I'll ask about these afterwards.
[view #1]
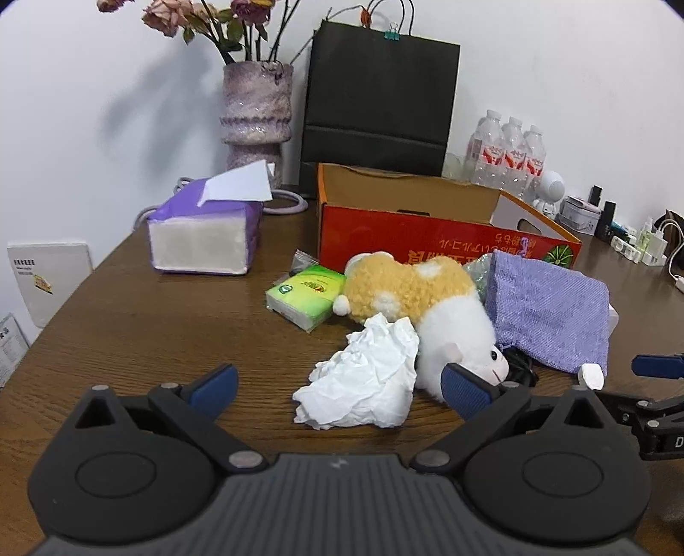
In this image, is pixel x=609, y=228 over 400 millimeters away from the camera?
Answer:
Yes
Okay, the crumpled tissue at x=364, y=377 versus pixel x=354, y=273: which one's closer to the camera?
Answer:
the crumpled tissue at x=364, y=377
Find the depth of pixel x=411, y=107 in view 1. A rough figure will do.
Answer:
Approximately 473 millimeters.
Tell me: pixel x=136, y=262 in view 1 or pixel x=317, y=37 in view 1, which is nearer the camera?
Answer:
pixel x=136, y=262 in view 1
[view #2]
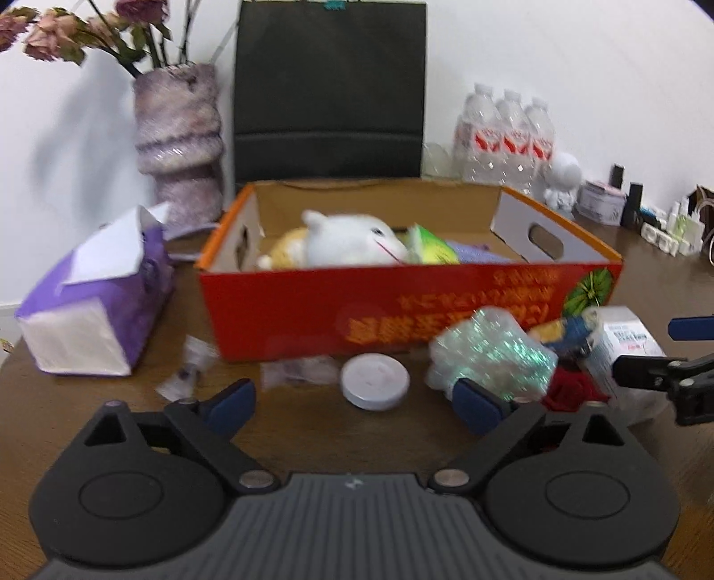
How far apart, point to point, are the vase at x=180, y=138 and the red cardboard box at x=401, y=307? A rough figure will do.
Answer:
Approximately 358 millimeters.
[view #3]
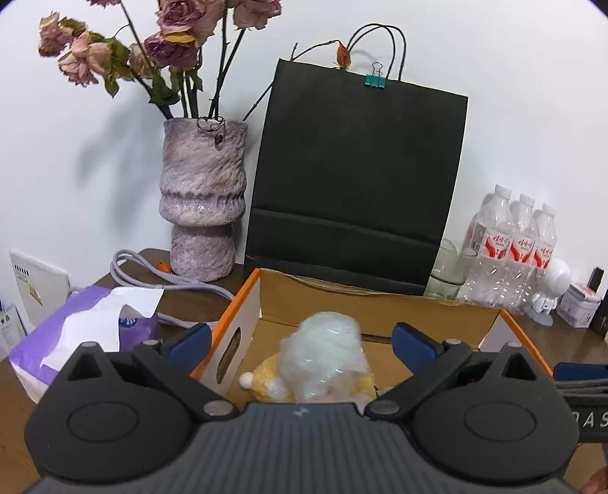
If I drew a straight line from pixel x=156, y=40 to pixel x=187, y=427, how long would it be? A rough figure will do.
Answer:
Roughly 319 millimeters.
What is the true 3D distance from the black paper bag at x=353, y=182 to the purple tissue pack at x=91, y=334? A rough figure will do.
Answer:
Estimated: 315 millimeters.
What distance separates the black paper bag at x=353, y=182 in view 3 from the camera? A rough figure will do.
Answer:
Depth: 334 millimeters.
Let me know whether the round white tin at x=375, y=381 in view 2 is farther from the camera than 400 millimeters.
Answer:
No
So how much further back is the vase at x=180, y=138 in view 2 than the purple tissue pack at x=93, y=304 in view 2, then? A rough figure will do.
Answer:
Around 188 millimeters deeper.
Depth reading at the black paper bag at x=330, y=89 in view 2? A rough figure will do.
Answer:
Roughly 360 millimeters.
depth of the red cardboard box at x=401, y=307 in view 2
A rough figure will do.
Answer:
It's roughly 200 millimeters from the lens.
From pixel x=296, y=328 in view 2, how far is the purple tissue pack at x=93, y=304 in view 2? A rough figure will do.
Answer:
I'd say 133 millimeters.
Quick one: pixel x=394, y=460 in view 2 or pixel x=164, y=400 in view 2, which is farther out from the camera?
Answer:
Looks like pixel x=164, y=400 in view 2.
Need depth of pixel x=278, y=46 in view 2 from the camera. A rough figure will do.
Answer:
320 millimeters.
